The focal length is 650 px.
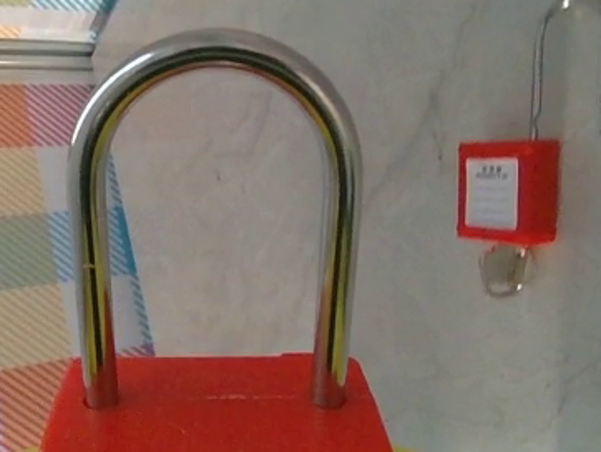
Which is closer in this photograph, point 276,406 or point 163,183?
point 276,406

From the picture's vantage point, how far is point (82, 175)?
0.07m

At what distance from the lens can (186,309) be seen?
0.62 meters

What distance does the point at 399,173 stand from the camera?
1.240 feet

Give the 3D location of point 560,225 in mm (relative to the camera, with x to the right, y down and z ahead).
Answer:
(112, 0, 303)

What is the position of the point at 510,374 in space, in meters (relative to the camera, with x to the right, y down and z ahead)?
(0.100, 0.072, 0.330)

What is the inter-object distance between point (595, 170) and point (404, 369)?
158 millimetres

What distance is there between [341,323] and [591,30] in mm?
253

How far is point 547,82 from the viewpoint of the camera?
30.3 centimetres

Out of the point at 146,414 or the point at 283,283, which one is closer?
the point at 146,414

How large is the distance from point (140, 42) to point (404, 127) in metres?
0.38

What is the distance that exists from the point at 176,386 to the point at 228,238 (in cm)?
46.3

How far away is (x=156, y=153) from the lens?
0.64 metres

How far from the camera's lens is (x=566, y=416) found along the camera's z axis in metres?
0.31

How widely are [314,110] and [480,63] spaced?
27.8 cm

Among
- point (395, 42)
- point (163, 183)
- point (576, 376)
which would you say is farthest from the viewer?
point (163, 183)

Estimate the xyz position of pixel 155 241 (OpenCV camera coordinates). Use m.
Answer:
(-0.151, 0.016, 0.665)

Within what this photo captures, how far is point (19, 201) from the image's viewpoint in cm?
72.6

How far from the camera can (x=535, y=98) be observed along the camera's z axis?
11.98 inches

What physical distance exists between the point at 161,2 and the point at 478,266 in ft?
1.36

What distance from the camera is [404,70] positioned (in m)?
0.37

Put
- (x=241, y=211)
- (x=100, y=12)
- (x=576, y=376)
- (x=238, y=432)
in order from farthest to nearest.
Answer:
(x=100, y=12)
(x=241, y=211)
(x=576, y=376)
(x=238, y=432)

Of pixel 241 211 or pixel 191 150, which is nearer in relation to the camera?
pixel 241 211
